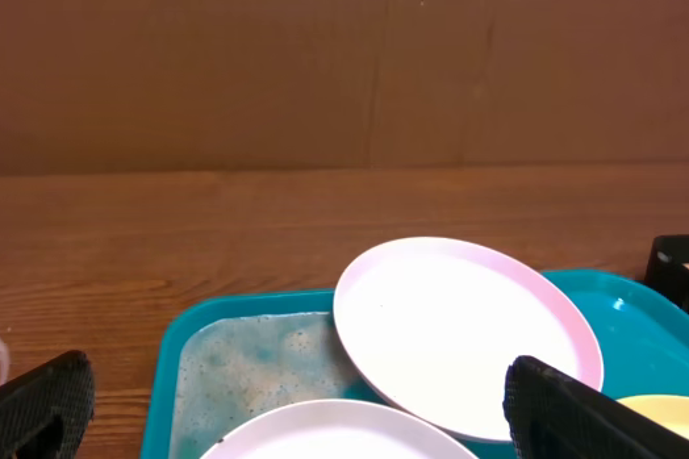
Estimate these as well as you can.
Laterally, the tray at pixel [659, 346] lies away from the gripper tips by 0.279m to the right.
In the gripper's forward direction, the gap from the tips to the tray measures 0.184m.
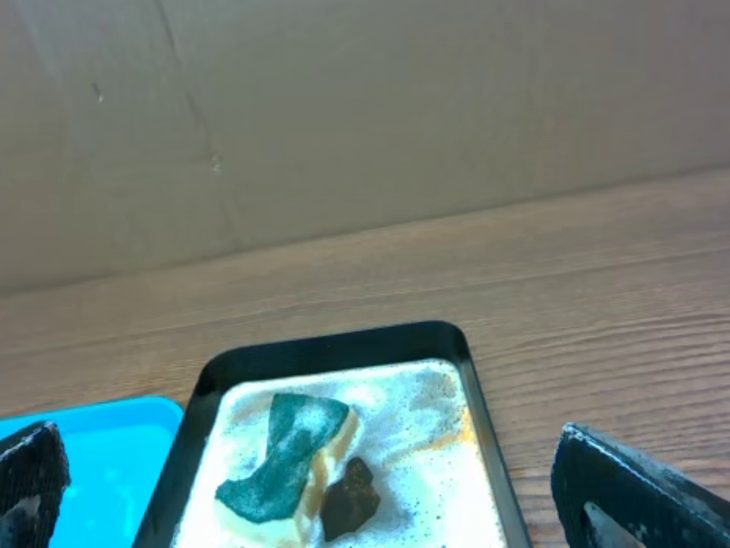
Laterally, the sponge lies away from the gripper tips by 0.019m to the left.
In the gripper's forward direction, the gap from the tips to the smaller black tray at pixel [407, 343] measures 0.239m.
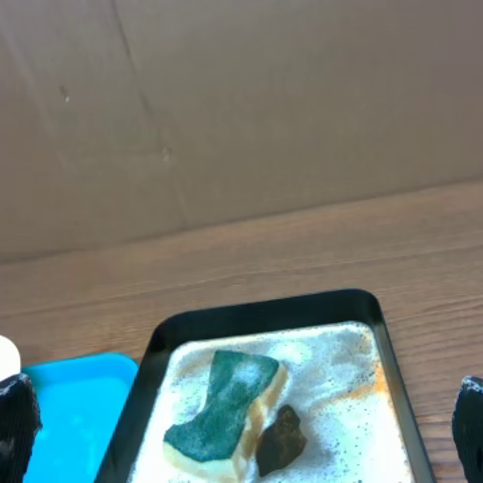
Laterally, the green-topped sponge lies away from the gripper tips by 0.021m to the left.
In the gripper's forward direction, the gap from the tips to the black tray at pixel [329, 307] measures 0.237m.
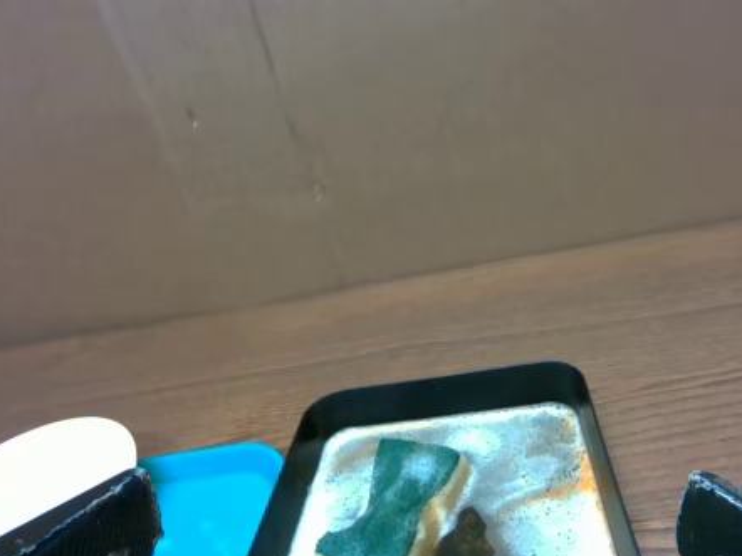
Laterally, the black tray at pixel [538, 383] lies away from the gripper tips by 0.080m to the right.
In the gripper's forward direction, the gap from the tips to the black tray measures 0.236m.
